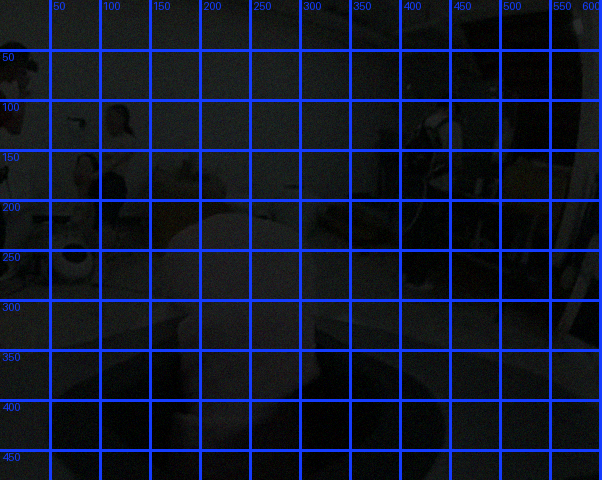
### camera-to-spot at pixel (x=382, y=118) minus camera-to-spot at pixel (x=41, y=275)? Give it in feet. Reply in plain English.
The spot at pixel (x=382, y=118) is 8.4 ft farther back.

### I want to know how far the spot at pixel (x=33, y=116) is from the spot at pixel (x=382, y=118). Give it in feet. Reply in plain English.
Straight line: 14.7 ft.

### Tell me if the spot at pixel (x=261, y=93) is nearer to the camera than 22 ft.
Yep.

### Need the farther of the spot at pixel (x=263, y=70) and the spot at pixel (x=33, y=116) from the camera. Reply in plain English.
The spot at pixel (x=263, y=70).

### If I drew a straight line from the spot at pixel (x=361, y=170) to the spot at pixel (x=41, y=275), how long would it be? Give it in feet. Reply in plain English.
Estimated: 13.2 ft.

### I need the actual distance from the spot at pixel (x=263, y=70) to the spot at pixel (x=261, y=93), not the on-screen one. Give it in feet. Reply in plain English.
My estimate is 0.9 ft.

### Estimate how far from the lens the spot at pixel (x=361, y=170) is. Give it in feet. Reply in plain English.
Roughly 13.9 ft from the viewpoint.

